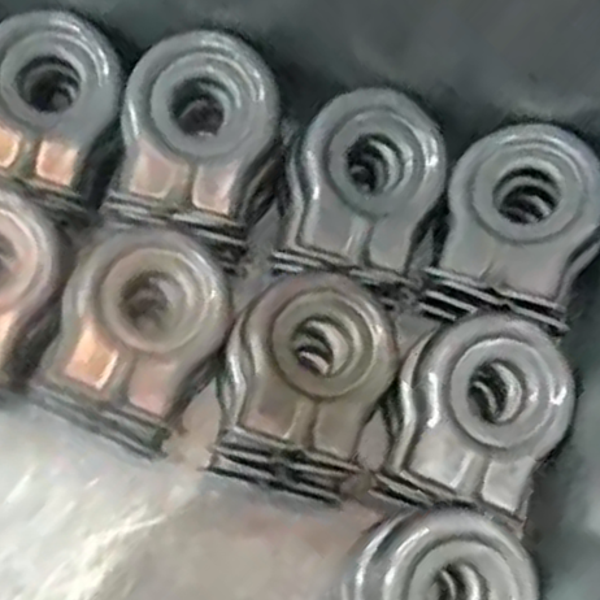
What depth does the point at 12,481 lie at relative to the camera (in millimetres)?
599

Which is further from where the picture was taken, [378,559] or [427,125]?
[427,125]

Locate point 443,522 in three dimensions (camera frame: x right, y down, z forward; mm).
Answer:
(83, 129, 517)

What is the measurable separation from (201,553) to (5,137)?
1.005ft

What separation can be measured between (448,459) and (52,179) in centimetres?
31.2

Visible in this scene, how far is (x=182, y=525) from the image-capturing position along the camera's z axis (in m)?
0.600

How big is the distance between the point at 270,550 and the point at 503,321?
218mm

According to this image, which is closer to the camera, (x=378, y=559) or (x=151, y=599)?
(x=378, y=559)

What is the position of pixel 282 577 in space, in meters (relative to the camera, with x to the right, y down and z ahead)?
(-0.012, 0.189, 0.601)

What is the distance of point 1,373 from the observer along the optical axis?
0.562 metres

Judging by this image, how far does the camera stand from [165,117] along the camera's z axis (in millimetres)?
576

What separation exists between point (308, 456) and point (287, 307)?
0.314ft

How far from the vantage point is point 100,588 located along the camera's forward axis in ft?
1.913

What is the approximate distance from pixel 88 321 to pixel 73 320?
0.040 ft

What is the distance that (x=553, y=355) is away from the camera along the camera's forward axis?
559 millimetres

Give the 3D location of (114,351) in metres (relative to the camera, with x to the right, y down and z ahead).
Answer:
(-0.115, 0.032, 0.556)

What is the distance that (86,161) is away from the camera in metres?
0.610

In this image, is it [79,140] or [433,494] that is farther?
[79,140]

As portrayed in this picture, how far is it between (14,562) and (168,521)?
105mm

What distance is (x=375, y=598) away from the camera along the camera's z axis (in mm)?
512

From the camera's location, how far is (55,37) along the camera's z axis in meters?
0.585
